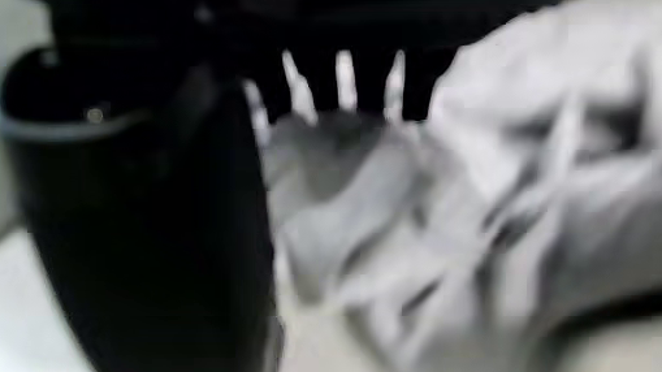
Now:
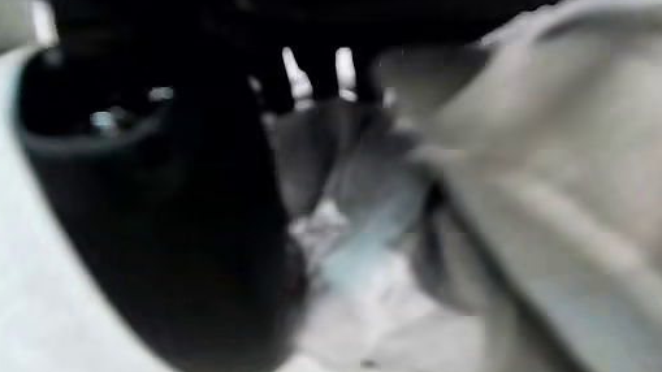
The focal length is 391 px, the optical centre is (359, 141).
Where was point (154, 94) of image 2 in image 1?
moved
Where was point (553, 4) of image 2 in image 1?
on the gripper
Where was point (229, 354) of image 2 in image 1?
on the gripper
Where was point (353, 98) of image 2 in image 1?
moved
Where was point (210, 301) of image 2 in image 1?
on the gripper
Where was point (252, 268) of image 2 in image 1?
on the gripper
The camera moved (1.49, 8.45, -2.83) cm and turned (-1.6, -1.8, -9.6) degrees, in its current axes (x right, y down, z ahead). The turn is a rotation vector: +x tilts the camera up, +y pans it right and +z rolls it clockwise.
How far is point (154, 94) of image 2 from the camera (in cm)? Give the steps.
Same point in image 1: it moved, so can't triangulate
Depth by eye ≈ 6.0 cm
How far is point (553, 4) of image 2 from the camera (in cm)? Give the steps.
Same point in image 1: it moves with the camera, so can't triangulate
Depth by eye ≈ 7.0 cm
